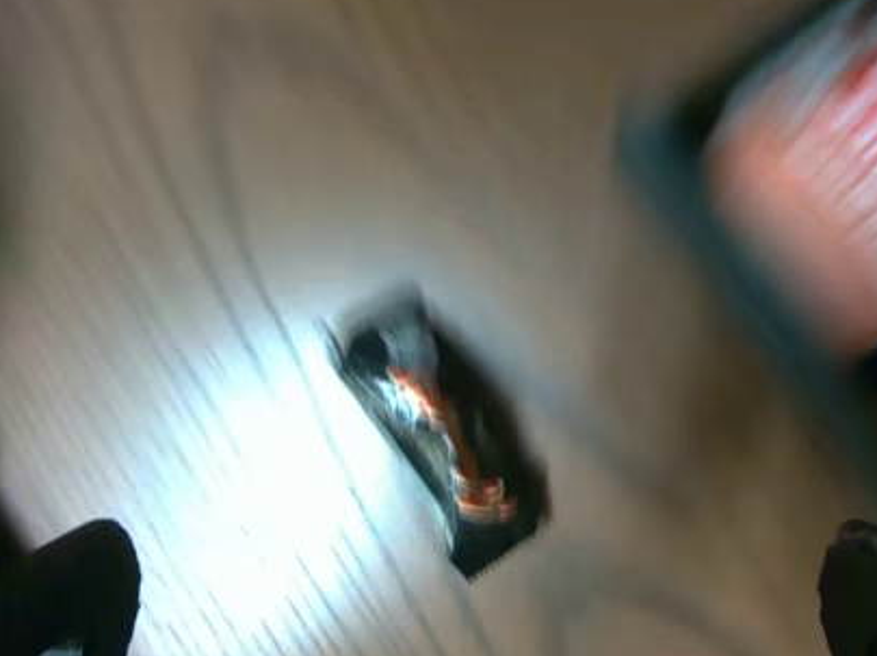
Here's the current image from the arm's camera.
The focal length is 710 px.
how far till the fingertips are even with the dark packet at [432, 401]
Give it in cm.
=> 10.1 centimetres
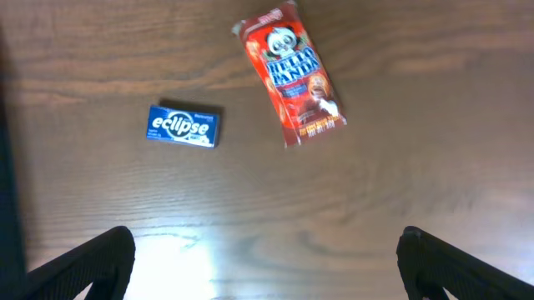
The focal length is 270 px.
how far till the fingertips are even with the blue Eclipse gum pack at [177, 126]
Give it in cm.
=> 20.9 centimetres
